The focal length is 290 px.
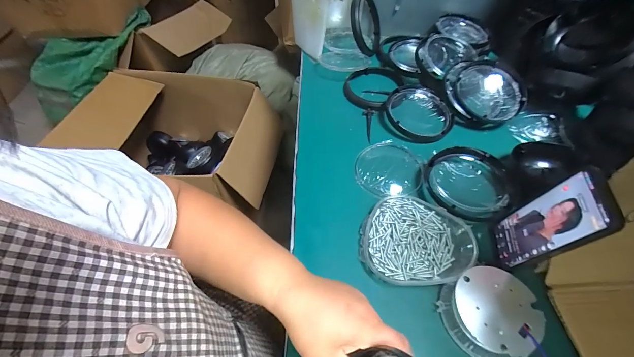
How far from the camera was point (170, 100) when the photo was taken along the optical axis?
4.058 feet

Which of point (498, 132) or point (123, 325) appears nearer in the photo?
point (123, 325)

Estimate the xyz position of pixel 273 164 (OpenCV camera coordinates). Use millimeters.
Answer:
(-181, -58, 1200)

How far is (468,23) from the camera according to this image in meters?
0.749

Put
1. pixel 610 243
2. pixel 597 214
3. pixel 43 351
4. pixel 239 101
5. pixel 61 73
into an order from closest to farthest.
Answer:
1. pixel 43 351
2. pixel 597 214
3. pixel 610 243
4. pixel 239 101
5. pixel 61 73

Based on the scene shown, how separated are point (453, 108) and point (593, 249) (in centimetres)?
32.7

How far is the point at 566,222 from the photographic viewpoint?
326 mm

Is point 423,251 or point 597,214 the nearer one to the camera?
point 597,214

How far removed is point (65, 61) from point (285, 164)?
1.137 meters

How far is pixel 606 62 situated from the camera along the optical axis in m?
0.511

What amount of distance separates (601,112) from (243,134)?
1038 millimetres

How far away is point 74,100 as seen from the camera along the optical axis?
130.5 cm

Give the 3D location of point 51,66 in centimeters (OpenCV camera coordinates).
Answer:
(-120.0, -50.4, 130.2)

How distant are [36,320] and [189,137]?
4.183ft

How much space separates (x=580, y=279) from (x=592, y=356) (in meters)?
0.091

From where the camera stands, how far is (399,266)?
0.402m

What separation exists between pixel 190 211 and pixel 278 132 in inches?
34.89

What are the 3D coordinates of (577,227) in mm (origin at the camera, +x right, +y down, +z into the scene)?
(281, 52, 311)

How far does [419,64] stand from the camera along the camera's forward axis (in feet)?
2.093

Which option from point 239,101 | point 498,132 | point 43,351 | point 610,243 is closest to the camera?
point 43,351

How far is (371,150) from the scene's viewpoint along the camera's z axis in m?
0.556

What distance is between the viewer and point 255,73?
57.06 inches

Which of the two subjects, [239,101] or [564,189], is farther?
[239,101]
